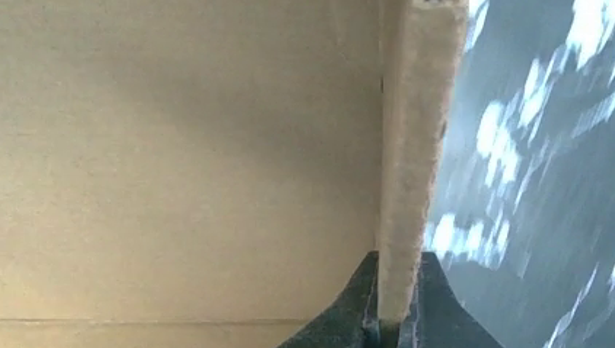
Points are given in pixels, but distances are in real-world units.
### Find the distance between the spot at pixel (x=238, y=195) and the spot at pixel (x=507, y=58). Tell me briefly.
~17.5 cm

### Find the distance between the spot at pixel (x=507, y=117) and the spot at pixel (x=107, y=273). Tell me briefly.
~19.0 cm

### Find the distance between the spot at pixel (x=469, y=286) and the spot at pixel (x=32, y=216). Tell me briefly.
~19.3 cm

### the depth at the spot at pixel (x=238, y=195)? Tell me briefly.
Estimated at 17.1 cm.

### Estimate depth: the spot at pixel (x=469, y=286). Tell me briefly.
Maybe 29.7 cm.

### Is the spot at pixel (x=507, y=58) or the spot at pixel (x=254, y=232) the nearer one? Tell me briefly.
The spot at pixel (x=254, y=232) is closest.

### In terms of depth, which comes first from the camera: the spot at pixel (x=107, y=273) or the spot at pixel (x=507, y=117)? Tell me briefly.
I'd say the spot at pixel (x=107, y=273).

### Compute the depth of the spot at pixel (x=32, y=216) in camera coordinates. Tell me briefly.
Close to 18.1 cm.

